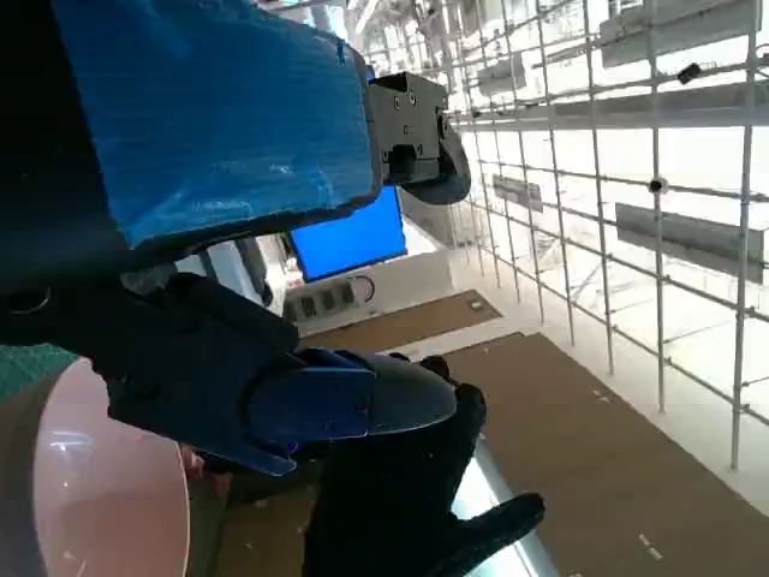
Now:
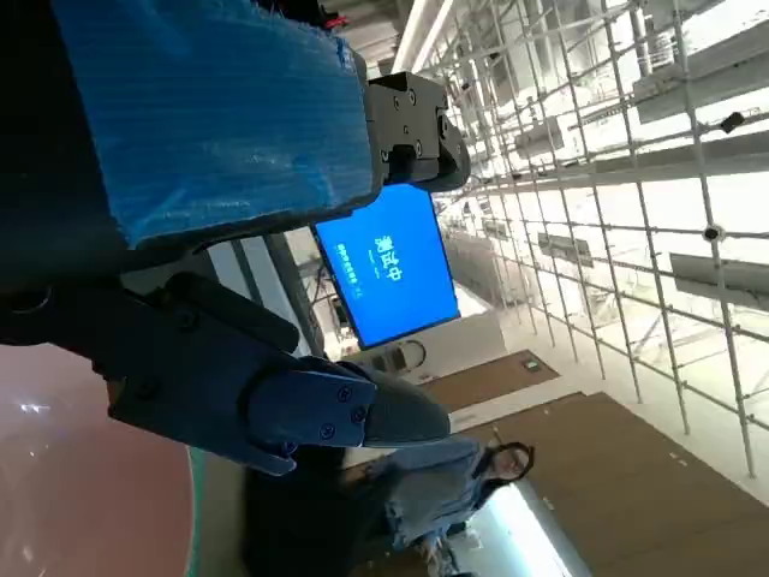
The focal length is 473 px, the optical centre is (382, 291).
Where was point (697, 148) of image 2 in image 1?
[653, 98]
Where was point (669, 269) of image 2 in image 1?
[614, 219]
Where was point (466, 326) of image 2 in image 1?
[415, 264]
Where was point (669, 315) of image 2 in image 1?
[608, 263]
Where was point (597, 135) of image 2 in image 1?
[560, 76]
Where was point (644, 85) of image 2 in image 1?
[611, 27]
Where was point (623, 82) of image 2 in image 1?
[590, 21]
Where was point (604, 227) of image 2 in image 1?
[557, 173]
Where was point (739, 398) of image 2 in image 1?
[660, 342]
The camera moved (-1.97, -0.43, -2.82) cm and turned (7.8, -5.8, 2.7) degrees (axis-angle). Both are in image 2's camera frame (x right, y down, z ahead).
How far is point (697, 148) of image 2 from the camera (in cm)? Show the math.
In image 1: (653, 98)
Lens distortion: small
With the camera's turn undone = (653, 98) rotated by (-7.8, 5.8, -2.7) degrees = (697, 146)
Parallax in y = 146 − 148 = -2 px, too small to triangulate
Estimated depth ≈ 242.1 cm
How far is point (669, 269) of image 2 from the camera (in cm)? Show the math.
In image 1: (614, 219)
Lens distortion: small
With the camera's turn undone = (614, 219) rotated by (-7.8, 5.8, -2.7) degrees = (671, 269)
Parallax in x = 671 − 669 = 2 px, too small to triangulate
Estimated depth ≈ 301.0 cm
